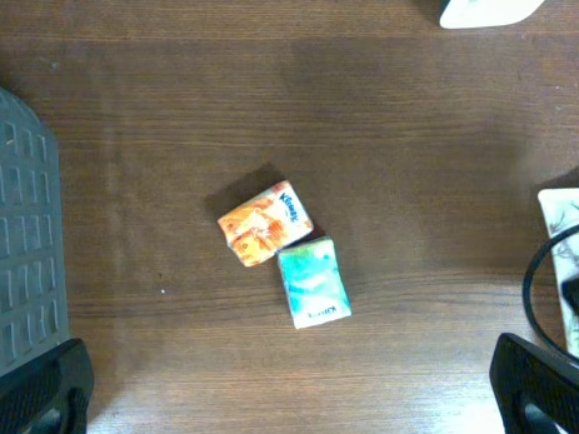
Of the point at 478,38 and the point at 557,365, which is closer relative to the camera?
the point at 557,365

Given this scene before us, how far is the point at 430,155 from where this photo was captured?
40.2 cm

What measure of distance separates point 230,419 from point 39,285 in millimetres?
218

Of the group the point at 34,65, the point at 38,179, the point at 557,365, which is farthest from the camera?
the point at 34,65

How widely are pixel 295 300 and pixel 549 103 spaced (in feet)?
1.058

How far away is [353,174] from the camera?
40.0cm

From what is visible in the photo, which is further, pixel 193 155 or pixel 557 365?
pixel 193 155

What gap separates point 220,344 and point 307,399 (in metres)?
0.103

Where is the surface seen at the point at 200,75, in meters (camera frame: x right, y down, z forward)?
(-0.086, -0.137, 0.394)

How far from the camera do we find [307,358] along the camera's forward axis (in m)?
0.404

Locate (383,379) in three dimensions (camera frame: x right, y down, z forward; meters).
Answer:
(0.095, 0.164, 0.407)

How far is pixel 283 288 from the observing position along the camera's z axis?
15.82 inches

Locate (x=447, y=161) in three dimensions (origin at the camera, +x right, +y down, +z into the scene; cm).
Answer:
(15.7, -5.5, 40.2)

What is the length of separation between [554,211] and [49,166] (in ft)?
1.600

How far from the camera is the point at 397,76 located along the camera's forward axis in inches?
15.69

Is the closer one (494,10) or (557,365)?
(557,365)

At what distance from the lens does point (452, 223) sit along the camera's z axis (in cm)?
40.4

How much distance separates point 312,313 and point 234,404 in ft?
0.419

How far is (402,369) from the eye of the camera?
1.337 feet

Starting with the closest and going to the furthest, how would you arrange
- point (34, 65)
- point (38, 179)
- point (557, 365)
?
point (557, 365) → point (38, 179) → point (34, 65)

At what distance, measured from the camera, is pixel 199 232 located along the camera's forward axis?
1.305 ft

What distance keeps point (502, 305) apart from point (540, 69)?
242 millimetres

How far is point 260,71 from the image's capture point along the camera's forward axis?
15.55 inches
